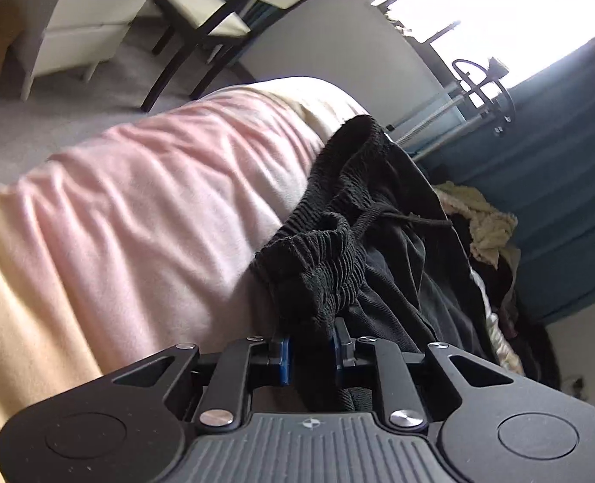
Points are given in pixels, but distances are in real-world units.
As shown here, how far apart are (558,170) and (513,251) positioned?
0.554 metres

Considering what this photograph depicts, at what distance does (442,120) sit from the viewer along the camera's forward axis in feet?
4.089

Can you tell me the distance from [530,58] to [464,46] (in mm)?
374

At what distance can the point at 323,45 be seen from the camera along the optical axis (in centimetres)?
152.0

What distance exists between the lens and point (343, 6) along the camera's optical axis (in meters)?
1.373

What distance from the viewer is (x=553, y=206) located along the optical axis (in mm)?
1416

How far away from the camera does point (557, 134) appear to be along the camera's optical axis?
122.3 cm

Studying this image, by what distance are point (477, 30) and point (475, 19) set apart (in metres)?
0.071

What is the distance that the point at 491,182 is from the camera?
1.515 metres

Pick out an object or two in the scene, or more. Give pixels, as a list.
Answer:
- teal curtain (583, 166)
- pink bed sheet (143, 200)

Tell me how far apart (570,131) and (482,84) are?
2.254ft

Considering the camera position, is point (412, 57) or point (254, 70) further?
point (254, 70)

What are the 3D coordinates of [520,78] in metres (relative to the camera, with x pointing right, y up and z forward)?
(1.090, 0.820, 1.163)

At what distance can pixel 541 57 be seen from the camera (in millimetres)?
1079

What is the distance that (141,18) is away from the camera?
1.260m

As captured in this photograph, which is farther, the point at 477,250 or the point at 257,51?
the point at 257,51

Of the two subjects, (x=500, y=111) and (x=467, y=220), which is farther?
(x=467, y=220)

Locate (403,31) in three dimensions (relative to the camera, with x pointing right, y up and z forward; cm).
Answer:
(54.4, 111.4, 137.5)
